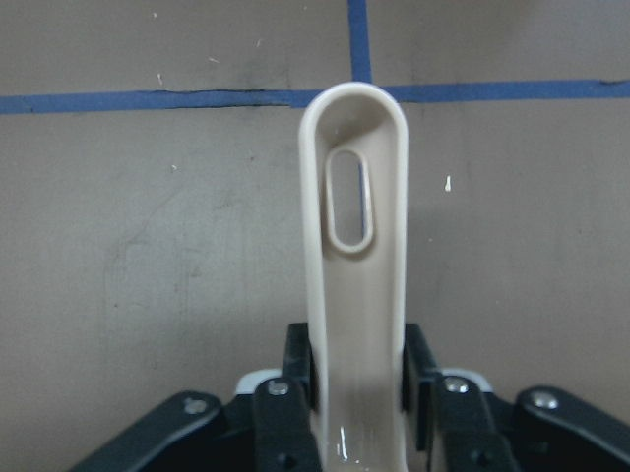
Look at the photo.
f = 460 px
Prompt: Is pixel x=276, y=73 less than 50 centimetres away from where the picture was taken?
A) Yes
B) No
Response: A

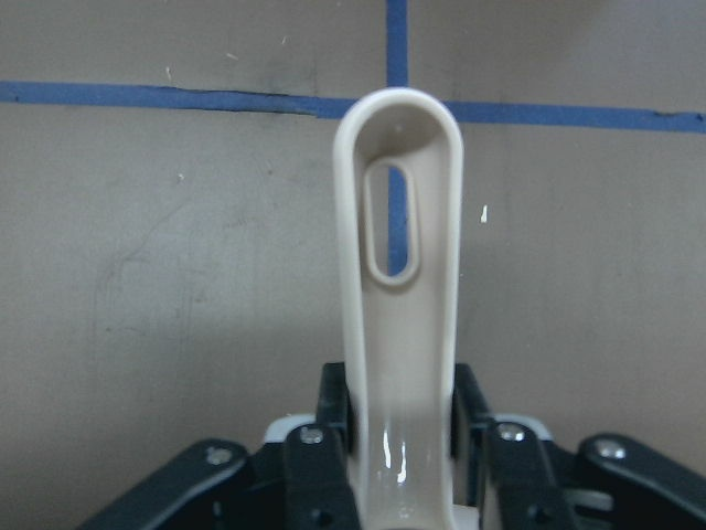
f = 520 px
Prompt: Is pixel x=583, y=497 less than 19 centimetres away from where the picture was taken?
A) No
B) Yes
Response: B

